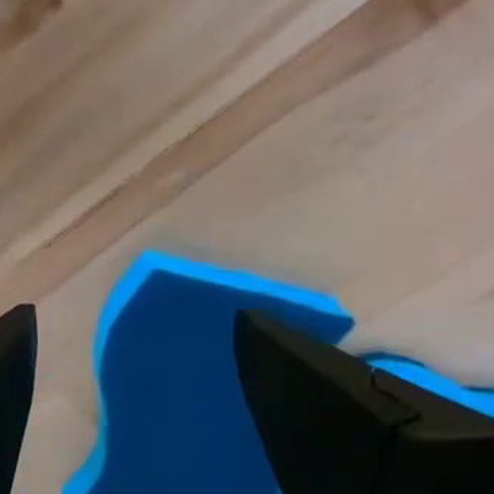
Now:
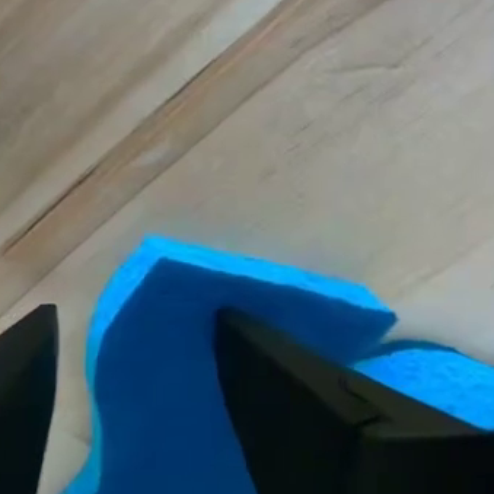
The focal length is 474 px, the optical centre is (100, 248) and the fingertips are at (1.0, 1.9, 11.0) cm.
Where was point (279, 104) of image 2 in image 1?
[274, 146]
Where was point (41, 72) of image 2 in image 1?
[90, 108]
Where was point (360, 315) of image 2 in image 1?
[323, 320]
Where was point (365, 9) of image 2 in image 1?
[351, 73]
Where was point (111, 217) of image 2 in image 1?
[133, 228]
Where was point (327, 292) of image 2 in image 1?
[295, 299]
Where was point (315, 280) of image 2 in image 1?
[287, 290]
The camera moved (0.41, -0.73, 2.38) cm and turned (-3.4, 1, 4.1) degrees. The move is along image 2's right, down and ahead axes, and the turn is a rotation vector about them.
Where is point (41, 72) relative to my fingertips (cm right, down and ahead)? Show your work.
Match in image 1: (90, 108)
Lens distortion: small
Without the rotation = (90, 108) rotated by (3.4, -1, -4.1) degrees = (70, 78)
Disparity in x = 70 − 41 = 29 px
Pixels from centre = 70 − 100 = -30 px
Depth = (focal length × move right − pixels from centre × move ahead) / disparity = (474 × 0.41 − (-30) × 2.38) / 29 = (194.34 − (-71.4)) / 29 = 265.74 / 29 = 9.2 cm
Right of the camera = (x − centre x) × depth / focal length = (41 − 100) × 9.2 / 474 = -1.1 cm
Down from the camera = (y − centre y) × depth / focal length = (72 − 248) × 9.2 / 474 = -3.4 cm
Offset = (right, down, depth) − fingertips = (-1.1, -3.4, 9.2) − (1.0, 1.9, 11.0) = (-2.1, -5.3, -1.8) cm
Between the fingers? no
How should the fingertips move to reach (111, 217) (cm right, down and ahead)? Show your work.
Match in image 1: (133, 228)
Lens distortion: small
Without the rotation = (133, 228) rotated by (3.4, -1, -4.1) degrees = (122, 198)
Disparity in y = 198 − 217 = -19 px
Pixels from centre = 198 − 248 = -50 px
Depth = (focal length × move down − pixels from centre × move ahead) / disparity = (474 × (-0.73) − (-50) × 2.38) / (-19) = (-346.02 − (-119)) / (-19) = -227.02 / (-19) = 11.9 cm
Right of the camera = (x − centre x) × depth / focal length = (111 − 100) × 11.9 / 474 = 0.3 cm
Down from the camera = (y − centre y) × depth / focal length = (217 − 248) × 11.9 / 474 = -0.8 cm
Offset = (right, down, depth) − fingertips = (0.3, -0.8, 11.9) − (1.0, 1.9, 11.0) = (-0.7, -2.7, 0.9) cm
Between the fingers? no
